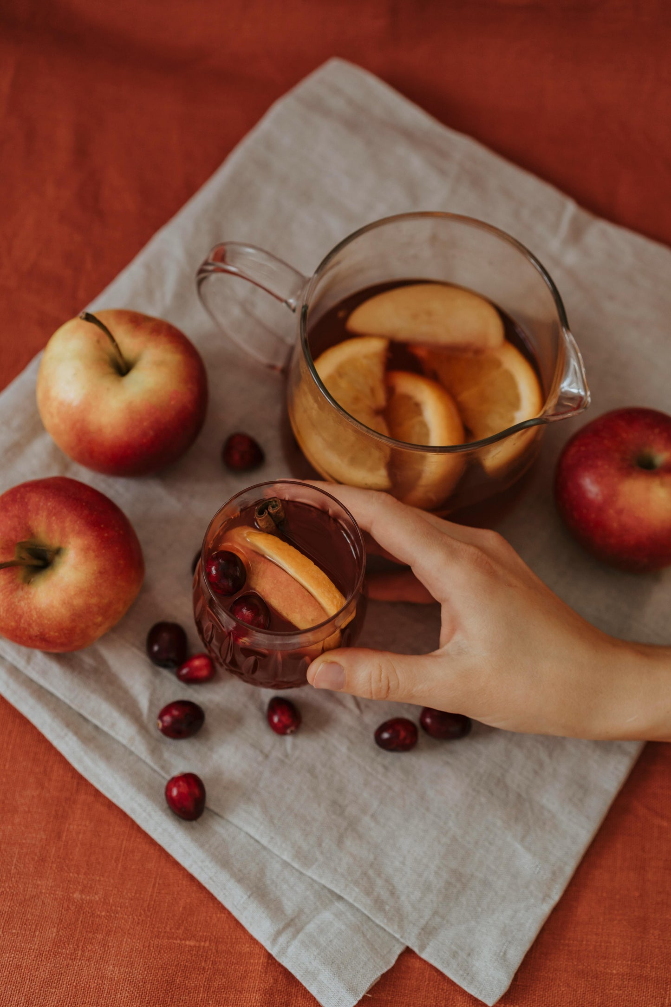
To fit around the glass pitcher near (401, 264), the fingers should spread 13 centimetres.
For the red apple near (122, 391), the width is 8 centimetres.
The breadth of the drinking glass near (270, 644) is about 7 centimetres.
